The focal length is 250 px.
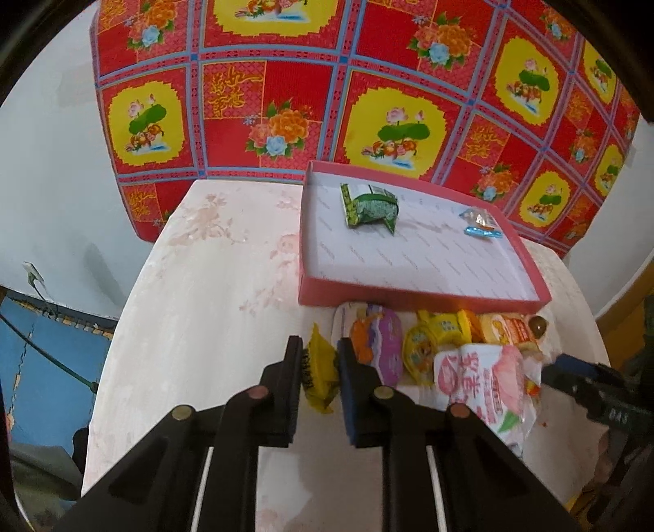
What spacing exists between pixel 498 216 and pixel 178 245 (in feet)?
1.324

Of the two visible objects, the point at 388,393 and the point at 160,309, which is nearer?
the point at 388,393

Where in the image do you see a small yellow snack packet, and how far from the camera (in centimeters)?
(321,374), 9.9 centimeters

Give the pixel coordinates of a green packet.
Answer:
(370, 208)

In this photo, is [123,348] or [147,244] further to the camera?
[147,244]

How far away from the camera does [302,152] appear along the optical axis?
257 millimetres

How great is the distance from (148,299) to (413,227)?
268 millimetres

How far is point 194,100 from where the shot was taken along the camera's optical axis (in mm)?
191

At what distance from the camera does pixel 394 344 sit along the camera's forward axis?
0.153 metres

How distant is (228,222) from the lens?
224 mm

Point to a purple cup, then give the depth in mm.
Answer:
(382, 345), 151 mm

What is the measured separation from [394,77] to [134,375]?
33.7cm

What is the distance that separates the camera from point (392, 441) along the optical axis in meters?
0.055

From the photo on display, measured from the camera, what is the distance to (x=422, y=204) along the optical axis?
0.986ft

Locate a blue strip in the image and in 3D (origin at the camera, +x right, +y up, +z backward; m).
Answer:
[480,222], at (0.210, 0.072, -0.265)

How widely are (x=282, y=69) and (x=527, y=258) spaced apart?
355 mm

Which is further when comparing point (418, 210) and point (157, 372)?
point (418, 210)

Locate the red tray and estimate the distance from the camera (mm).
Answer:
[417,295], 167 mm

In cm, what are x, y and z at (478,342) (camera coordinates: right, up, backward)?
(13.0, -5.1, -16.7)

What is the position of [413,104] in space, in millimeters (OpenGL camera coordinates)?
(103, 186, -205)

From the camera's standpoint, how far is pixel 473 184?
10.88 inches

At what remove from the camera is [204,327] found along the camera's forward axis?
156mm
